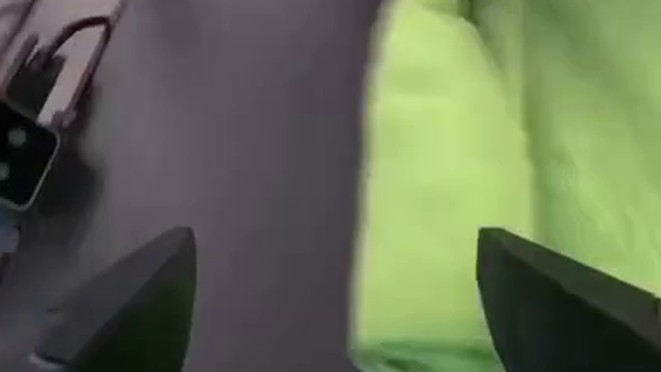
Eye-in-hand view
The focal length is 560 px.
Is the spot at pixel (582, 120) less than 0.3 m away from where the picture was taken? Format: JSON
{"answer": true}

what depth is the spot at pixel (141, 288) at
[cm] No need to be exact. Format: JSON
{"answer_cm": 8}

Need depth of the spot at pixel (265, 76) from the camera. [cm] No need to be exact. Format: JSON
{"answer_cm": 25}

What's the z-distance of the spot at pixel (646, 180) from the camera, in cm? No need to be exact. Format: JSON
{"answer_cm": 16}

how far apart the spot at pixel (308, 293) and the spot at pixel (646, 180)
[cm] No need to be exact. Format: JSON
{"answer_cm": 11}

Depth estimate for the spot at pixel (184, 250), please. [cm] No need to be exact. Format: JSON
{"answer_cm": 9}

